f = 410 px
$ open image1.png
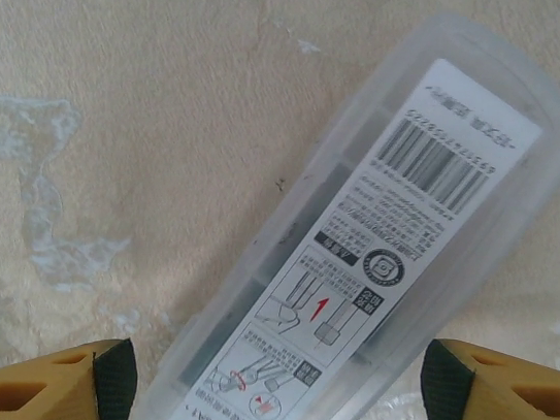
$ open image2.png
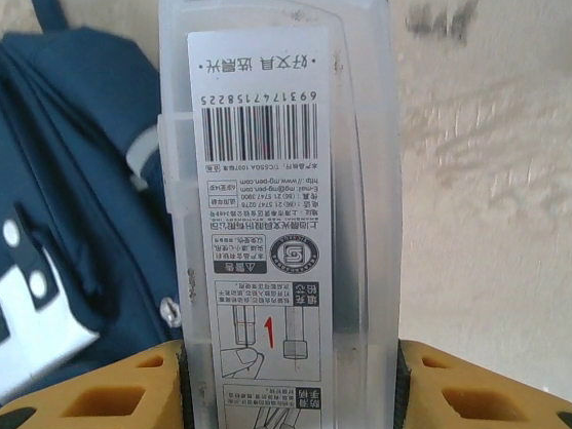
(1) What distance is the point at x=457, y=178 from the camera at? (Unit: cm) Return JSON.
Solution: {"estimate_cm": 18.4}
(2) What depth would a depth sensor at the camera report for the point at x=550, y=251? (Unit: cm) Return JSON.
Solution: {"estimate_cm": 16.9}
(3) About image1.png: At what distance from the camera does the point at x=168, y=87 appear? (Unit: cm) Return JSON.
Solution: {"estimate_cm": 10.3}
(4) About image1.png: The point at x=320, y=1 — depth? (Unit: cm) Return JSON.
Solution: {"estimate_cm": 9.4}
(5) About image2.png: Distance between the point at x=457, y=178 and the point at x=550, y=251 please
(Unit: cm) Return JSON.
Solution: {"estimate_cm": 5.0}
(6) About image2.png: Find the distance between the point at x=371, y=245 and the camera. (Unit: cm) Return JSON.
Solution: {"estimate_cm": 7.7}
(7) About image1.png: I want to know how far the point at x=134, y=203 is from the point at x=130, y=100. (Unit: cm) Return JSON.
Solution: {"estimate_cm": 2.7}
